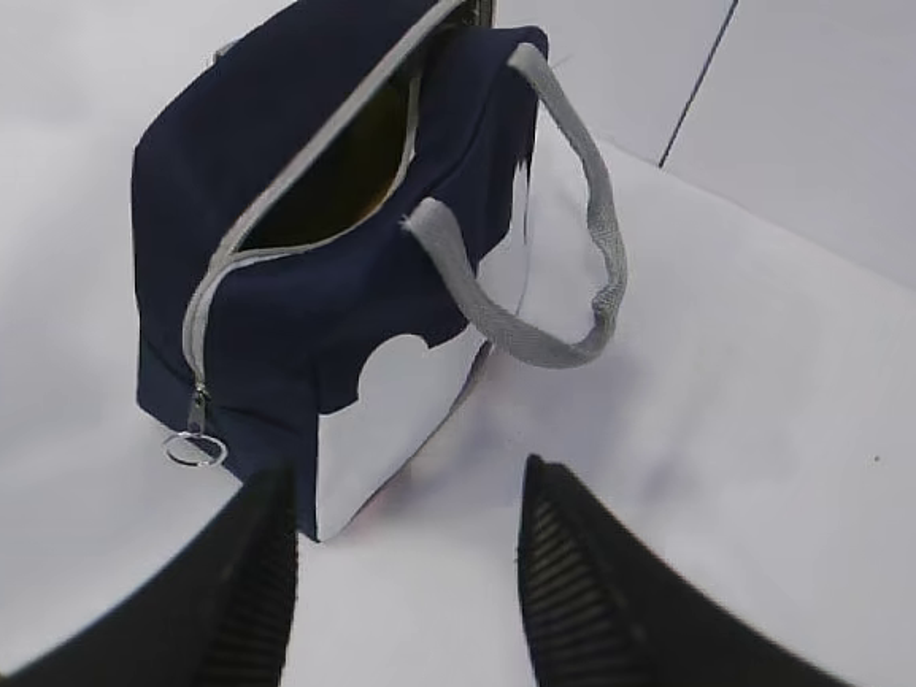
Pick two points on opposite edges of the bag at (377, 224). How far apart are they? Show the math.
Actual span ≈ 25.6 cm
Endpoints: (139, 386), (564, 98)
Span in pixels = sqrt((564 - 139)^2 + (386 - 98)^2) = 513 px
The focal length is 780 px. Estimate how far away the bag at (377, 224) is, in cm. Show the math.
Depth = focal length * actual span / span in pixels = 780 * 25.6 / 513 = 38.9 cm
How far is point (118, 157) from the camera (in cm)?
58.4
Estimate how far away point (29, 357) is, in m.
0.47
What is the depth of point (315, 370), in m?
0.31
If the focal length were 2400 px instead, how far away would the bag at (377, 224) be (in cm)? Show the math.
Depth = focal length * actual span / span in pixels = 2400 * 25.6 / 513 = 119.8 cm
